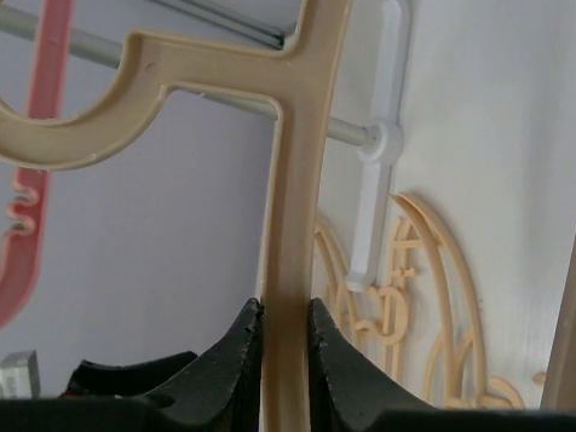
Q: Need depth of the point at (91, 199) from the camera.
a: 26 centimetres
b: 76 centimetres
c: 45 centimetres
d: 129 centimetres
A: b
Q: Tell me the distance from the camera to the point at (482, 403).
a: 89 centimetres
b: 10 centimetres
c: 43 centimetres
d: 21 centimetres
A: c
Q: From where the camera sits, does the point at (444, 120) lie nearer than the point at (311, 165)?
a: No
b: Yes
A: a
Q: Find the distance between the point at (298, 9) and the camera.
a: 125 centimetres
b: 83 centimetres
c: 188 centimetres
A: b
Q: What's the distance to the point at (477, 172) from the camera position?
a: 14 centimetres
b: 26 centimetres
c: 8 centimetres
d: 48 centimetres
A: d
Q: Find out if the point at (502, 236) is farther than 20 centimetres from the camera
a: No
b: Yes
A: b
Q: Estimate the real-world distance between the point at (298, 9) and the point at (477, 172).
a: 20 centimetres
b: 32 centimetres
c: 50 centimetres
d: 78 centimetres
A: c
